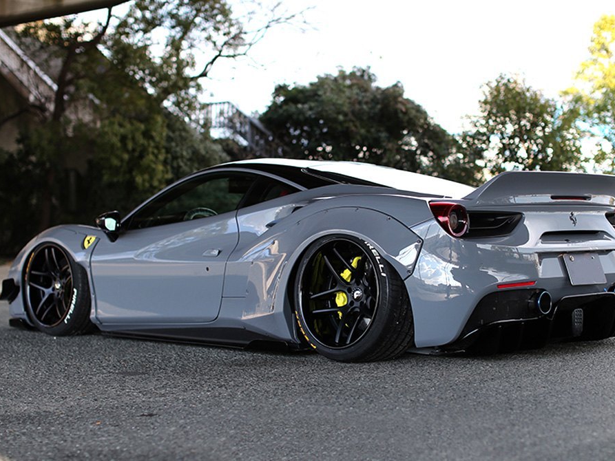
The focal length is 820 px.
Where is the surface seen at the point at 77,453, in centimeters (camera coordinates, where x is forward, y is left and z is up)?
(316, 88, -86)

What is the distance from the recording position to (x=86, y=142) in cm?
2042

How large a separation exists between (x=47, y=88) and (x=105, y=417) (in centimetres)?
2138

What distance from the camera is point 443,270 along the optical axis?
4319 millimetres

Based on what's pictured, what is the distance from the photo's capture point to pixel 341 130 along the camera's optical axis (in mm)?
26451

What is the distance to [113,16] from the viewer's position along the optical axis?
61.9 feet

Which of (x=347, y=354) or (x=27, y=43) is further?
(x=27, y=43)

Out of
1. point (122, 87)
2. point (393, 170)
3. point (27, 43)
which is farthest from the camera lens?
point (27, 43)

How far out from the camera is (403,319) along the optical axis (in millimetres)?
4518

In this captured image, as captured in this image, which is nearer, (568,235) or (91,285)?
(568,235)

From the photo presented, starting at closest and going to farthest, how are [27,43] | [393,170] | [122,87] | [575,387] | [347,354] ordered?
[575,387] < [347,354] < [393,170] < [122,87] < [27,43]

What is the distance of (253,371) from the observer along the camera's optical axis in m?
4.75

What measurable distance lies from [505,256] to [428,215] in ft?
1.51

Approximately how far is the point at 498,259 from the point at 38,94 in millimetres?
20277

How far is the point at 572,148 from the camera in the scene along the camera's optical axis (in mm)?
20002

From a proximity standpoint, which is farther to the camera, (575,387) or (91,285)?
(91,285)

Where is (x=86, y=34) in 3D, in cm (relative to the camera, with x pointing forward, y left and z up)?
(1940, 521, 464)

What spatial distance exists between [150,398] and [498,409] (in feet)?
5.60

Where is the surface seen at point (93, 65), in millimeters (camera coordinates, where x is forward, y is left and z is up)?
(19370, 5042, 3900)

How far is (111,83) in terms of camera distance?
18.9m

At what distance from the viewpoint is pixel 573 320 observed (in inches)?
185

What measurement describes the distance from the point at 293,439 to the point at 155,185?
1799cm

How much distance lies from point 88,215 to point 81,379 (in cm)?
1835
